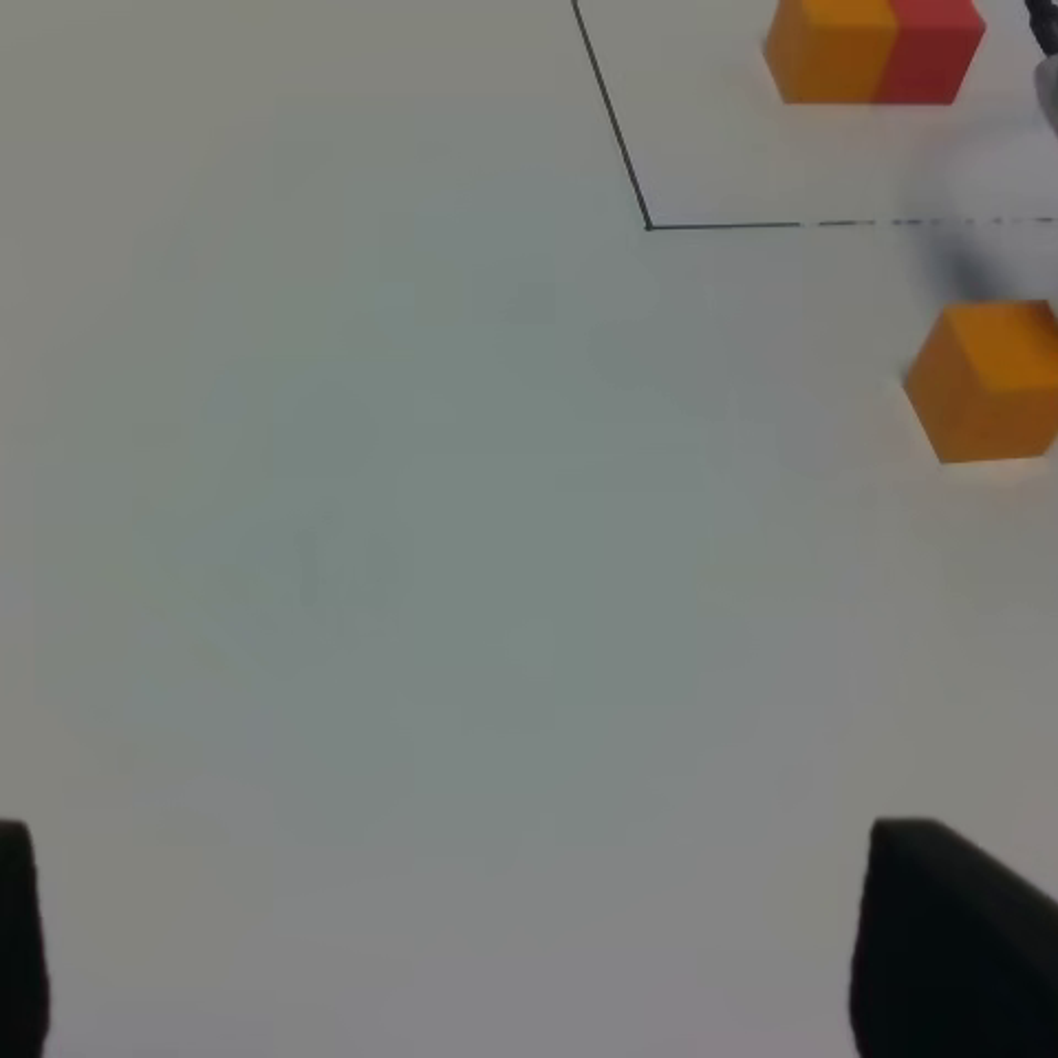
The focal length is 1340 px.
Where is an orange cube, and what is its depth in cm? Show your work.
Pixel: (1001, 378)
Endpoints: (993, 303), (1003, 459)
Apparent size = √((1003 - 993)² + (459 - 303)²) = 156 px
Actual size ≈ 4.5 cm
Depth = focal length × actual size / apparent size = 1340 × 4.5 / 156 = 38.7 cm
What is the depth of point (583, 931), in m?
0.287
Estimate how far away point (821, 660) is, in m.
0.338
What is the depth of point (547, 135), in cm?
48.9
